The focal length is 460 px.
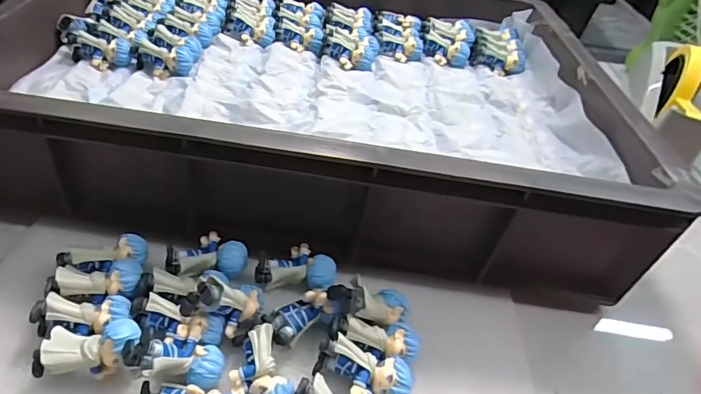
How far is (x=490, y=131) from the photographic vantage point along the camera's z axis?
0.48 metres

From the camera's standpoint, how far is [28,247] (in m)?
0.35

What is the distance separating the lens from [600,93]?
455 millimetres

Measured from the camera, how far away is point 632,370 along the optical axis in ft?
1.27

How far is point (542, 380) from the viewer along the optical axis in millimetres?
361

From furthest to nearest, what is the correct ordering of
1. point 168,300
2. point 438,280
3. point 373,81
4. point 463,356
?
point 373,81 > point 438,280 > point 463,356 > point 168,300

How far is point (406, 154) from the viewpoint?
1.077ft

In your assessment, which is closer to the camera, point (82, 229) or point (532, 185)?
point (532, 185)

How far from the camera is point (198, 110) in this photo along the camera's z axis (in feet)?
1.39

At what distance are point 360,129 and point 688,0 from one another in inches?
21.25

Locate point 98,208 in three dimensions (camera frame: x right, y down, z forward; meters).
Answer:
(-0.213, 0.010, 0.369)

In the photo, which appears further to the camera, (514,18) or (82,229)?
(514,18)

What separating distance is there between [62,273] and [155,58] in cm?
24.8

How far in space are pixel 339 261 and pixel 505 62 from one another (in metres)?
0.36

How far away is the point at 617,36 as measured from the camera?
36.18 inches

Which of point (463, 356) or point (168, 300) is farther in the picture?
point (463, 356)

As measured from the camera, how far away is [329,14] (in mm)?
586

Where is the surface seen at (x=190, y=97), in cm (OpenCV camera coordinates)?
(-15.6, -9.7, 42.8)

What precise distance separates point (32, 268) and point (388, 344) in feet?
0.90

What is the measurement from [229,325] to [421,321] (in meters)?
0.15

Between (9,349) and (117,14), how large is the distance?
0.37 m

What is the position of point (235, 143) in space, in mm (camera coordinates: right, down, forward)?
(-83, -39, 324)

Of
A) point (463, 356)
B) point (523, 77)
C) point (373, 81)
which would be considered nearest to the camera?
point (463, 356)
